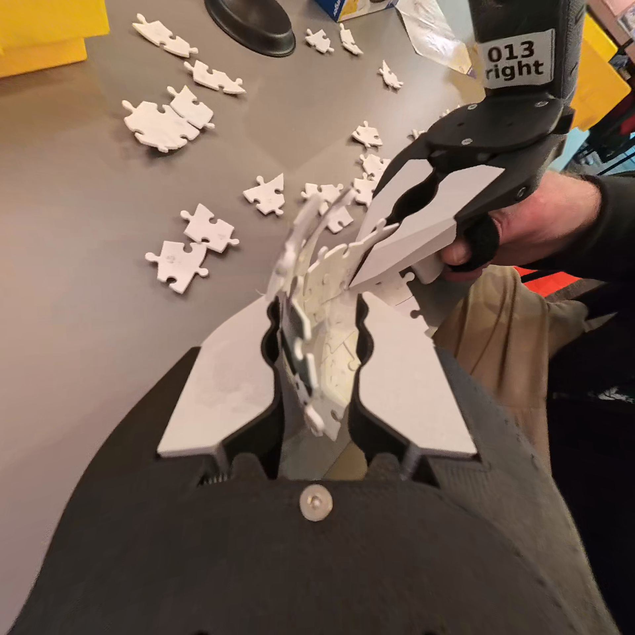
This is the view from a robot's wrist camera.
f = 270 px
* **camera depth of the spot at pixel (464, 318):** 33 cm
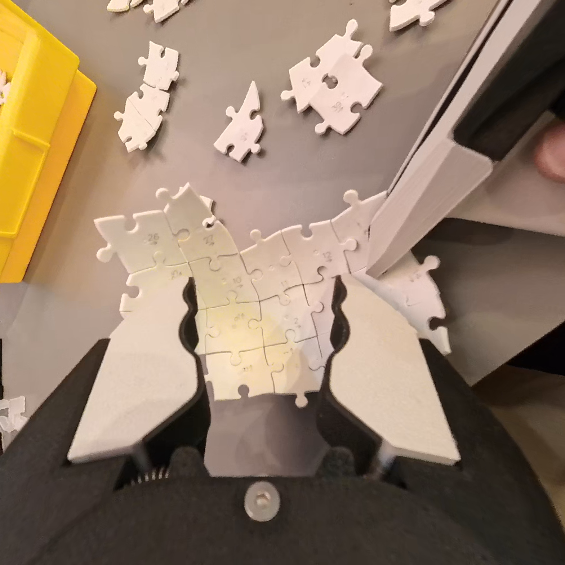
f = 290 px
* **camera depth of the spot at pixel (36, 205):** 23 cm
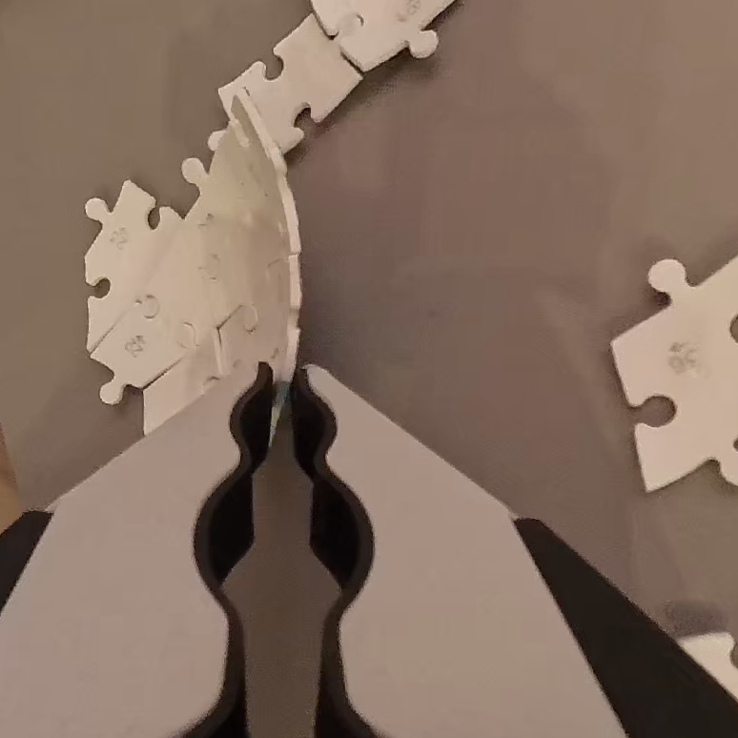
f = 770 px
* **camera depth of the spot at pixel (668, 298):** 14 cm
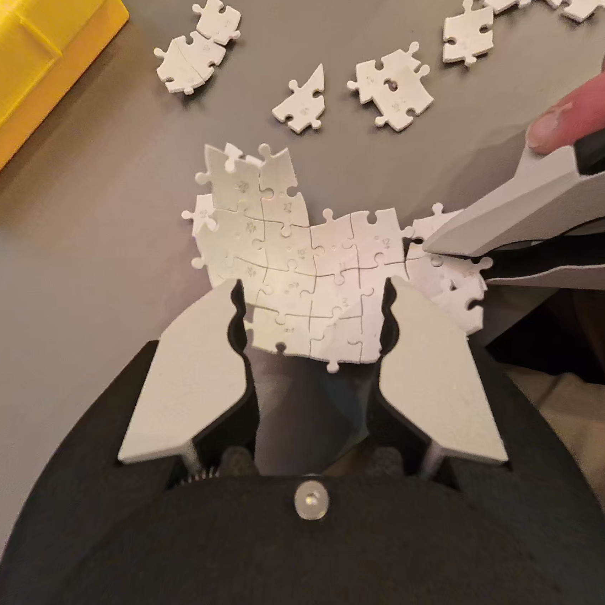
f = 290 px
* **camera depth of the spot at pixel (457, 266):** 13 cm
